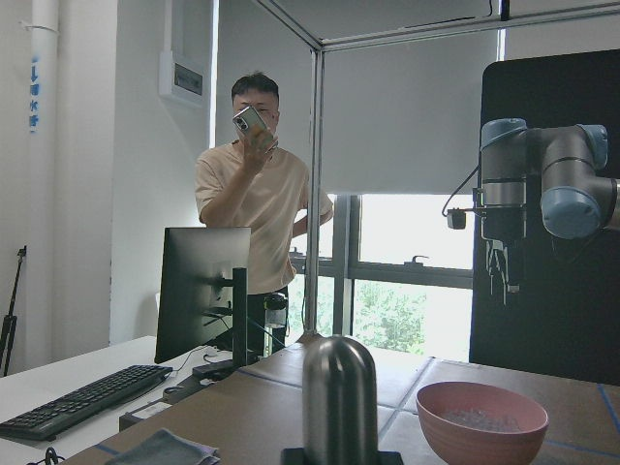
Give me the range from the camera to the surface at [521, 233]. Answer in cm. In camera coordinates, the surface at [521, 233] has a depth of 79.5cm.
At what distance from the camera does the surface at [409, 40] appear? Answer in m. Relative to the camera, the surface at [409, 40] sits at a depth of 1.430m.
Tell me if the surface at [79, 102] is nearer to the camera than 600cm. Yes.
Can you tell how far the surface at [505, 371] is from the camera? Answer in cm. The surface at [505, 371] appears at a camera distance of 119.0cm.
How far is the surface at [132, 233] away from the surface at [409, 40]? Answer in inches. A straight line from the surface at [132, 233] to the surface at [409, 40] would be 66.2in long.
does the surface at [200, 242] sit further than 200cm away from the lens No.
